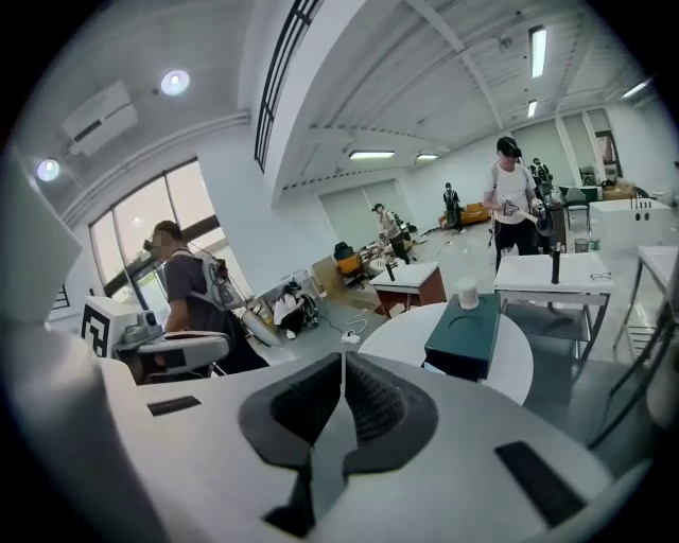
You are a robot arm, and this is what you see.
Question: What distance is the box at pixel (467, 335) from the camera at?
Options: 0.46 meters | 0.31 meters | 0.22 meters
Answer: 0.31 meters

Question: Judging from the image, how far is the box at pixel (467, 335) from point (363, 259)?
Options: 7.86 meters | 4.21 meters
Answer: 4.21 meters

Question: Which is further off, point (328, 274) or point (451, 330)?
Options: point (328, 274) | point (451, 330)
Answer: point (328, 274)

Question: Which is nearer to us in this shot, point (475, 275) or point (261, 178)?
Options: point (475, 275) | point (261, 178)
Answer: point (475, 275)

Question: Estimate how far from the lens point (363, 259) is.
Options: 4.48 meters | 8.65 meters
Answer: 4.48 meters

Question: Depth reading at point (225, 206)?
Options: 5.97 meters | 4.18 meters | 2.93 meters
Answer: 2.93 meters

